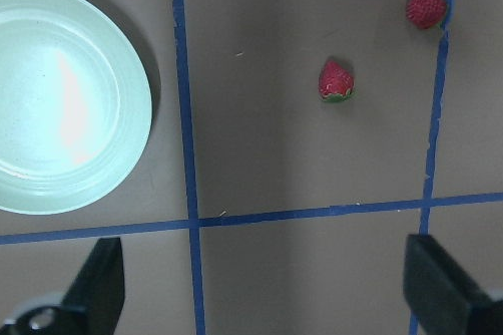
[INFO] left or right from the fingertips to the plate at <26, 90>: left
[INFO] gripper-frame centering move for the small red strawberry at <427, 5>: 14.8 cm right, 9.4 cm up
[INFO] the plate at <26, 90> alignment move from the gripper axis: 19.2 cm left, 2.2 cm up
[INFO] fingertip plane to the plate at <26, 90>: 25.1 cm
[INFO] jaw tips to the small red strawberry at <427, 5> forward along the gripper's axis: 26.0 cm
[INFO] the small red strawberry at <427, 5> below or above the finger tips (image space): above
